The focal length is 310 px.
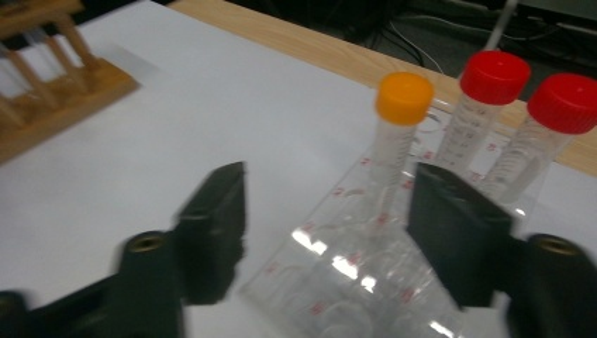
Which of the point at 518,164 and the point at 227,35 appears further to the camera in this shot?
the point at 227,35

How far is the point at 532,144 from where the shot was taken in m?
0.115

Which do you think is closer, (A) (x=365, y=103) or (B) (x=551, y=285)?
(B) (x=551, y=285)

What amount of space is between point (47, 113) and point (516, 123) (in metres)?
0.448

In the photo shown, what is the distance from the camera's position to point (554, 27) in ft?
4.944

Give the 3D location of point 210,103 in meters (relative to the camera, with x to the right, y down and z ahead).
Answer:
(-0.088, -0.065, 0.306)

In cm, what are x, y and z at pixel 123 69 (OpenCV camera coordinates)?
(-20.2, -11.5, 35.2)

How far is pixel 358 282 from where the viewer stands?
12.2 cm

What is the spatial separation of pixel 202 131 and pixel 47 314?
23.8 cm

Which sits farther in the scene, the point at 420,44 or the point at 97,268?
the point at 420,44

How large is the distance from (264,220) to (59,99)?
0.803 feet

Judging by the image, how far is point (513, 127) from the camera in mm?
295

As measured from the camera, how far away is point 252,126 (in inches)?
11.14

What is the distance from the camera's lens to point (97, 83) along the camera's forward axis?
30.9 centimetres

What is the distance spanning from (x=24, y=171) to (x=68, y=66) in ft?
0.328

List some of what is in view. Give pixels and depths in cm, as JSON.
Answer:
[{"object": "orange-capped tube", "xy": [393, 151], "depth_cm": 13.0}]

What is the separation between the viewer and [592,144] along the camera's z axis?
0.278m

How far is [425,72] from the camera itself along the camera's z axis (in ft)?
1.176
